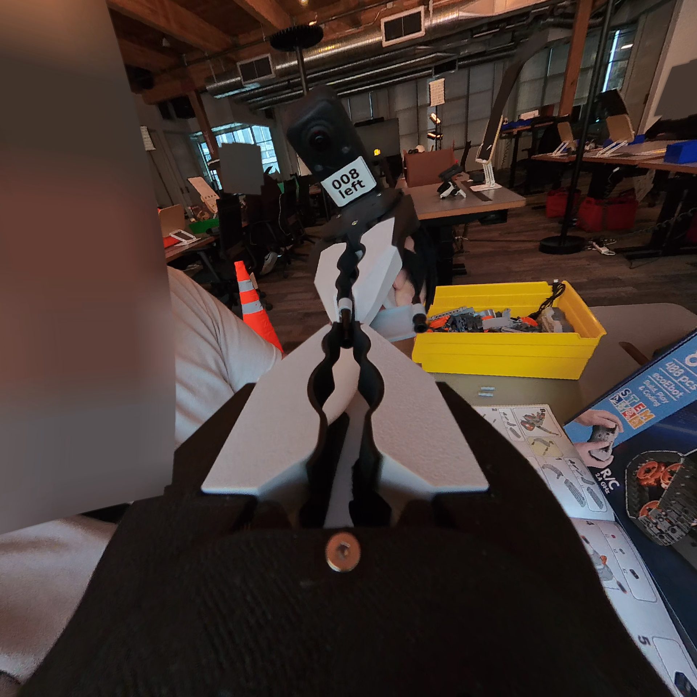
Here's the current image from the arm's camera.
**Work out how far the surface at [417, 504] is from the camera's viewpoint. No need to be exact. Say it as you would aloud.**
six centimetres

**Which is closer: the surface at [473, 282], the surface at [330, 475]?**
the surface at [330, 475]

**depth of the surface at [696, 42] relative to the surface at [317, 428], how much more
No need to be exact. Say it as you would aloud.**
four hundred forty-seven centimetres

